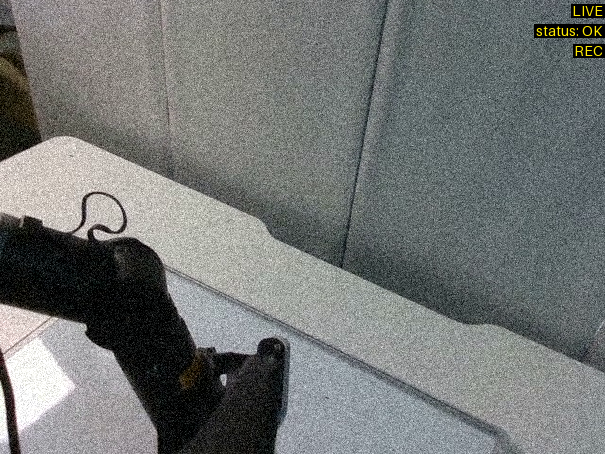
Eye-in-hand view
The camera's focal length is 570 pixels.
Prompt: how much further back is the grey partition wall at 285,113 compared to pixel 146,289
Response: Roughly 527mm farther from the camera.

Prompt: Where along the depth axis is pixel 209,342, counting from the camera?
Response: Close to 767mm.

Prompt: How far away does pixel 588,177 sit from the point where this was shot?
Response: About 706mm from the camera.

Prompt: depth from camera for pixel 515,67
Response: Depth: 680mm.

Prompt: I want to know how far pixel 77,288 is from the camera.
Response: Depth: 354mm.

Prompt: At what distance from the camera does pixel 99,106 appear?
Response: Roughly 1141mm from the viewpoint.

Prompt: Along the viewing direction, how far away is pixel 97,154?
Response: Approximately 1106mm.

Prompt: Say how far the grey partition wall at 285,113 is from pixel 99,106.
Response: Roughly 445mm.

